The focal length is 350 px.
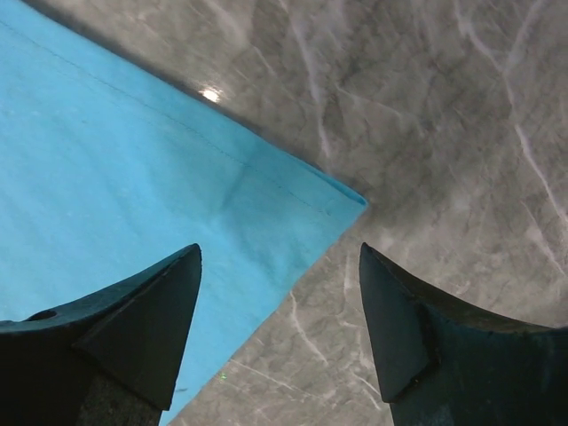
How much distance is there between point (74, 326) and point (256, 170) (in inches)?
3.91

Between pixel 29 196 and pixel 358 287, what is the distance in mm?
170

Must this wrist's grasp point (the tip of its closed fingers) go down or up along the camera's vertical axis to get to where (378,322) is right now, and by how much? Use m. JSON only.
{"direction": "down", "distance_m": 0.018}

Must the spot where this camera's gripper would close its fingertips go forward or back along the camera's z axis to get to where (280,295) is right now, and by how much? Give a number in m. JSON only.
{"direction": "forward", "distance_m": 0.037}

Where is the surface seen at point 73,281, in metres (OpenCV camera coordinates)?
(-0.122, 0.040, 0.194)

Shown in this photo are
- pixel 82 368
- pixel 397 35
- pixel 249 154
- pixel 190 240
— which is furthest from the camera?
pixel 190 240

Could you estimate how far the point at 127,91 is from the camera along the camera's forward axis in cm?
14.1

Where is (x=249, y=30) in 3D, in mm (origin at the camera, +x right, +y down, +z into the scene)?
(-15, -66, 127)

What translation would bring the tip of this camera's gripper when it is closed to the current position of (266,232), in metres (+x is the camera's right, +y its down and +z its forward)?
(-0.006, -0.008, 0.019)

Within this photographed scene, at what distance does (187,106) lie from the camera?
0.142 m

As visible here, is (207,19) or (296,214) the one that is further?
(296,214)

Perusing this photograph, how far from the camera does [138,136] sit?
0.150 m

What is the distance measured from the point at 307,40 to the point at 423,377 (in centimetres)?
11.4

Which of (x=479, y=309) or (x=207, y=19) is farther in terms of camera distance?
(x=207, y=19)

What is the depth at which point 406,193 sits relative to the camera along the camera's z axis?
0.153m

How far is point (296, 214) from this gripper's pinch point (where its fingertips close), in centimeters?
2.3

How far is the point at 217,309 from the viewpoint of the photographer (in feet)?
0.639

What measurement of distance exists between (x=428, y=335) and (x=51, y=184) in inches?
6.87

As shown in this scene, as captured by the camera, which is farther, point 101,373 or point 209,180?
point 209,180

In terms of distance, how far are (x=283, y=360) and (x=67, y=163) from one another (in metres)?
0.159

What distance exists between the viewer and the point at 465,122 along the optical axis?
0.448 feet

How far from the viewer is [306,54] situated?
130 millimetres

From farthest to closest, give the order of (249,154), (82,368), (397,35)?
(249,154), (397,35), (82,368)

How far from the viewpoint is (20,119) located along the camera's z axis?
0.494ft

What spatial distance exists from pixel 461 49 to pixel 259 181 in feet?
0.305

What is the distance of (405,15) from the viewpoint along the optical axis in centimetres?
12.1

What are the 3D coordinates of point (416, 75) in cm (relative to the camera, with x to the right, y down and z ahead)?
(4.7, -5.1, 13.0)
